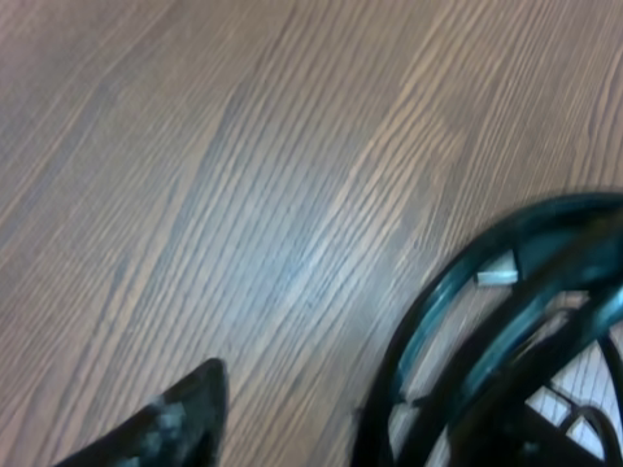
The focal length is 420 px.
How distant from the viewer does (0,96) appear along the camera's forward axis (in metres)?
0.365

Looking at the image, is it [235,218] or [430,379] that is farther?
[235,218]

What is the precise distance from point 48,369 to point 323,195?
235 mm

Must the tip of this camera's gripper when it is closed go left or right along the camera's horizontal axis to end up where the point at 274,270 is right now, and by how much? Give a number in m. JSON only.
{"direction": "left", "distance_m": 0.035}

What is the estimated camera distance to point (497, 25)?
1.240 feet

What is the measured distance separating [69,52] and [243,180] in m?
0.189

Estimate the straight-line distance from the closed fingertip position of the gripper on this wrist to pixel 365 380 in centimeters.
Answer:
22.8

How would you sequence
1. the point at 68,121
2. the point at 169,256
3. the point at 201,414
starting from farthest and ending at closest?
the point at 68,121, the point at 169,256, the point at 201,414

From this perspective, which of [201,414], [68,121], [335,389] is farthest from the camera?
[68,121]

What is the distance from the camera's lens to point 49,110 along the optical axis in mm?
361

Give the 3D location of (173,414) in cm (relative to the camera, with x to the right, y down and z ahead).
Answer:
(-2.2, 2.9, 7.0)

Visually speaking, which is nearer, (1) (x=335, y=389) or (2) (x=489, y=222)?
(1) (x=335, y=389)

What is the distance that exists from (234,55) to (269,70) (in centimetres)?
3.4

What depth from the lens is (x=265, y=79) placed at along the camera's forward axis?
0.366 metres

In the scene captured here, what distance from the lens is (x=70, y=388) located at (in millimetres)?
311

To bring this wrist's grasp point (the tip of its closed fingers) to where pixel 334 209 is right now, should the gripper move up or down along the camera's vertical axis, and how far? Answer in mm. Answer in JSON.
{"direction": "up", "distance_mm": 53}

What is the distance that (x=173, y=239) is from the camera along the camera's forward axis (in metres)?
0.334

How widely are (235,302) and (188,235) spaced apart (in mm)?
64

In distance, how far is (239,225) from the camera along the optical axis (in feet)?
1.103

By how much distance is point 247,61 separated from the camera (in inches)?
14.57

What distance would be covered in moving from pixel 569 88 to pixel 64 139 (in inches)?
17.14

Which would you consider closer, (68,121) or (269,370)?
(269,370)

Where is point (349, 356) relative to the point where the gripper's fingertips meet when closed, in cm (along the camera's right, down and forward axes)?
(2.1, 5.7, 21.7)

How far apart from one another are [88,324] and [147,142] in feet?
0.484

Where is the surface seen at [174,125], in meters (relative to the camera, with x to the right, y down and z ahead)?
(-0.111, -0.089, 0.357)

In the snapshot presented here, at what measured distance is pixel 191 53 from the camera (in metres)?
0.373

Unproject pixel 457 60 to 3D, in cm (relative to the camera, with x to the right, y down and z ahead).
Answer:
(13.2, -15.6, 36.9)
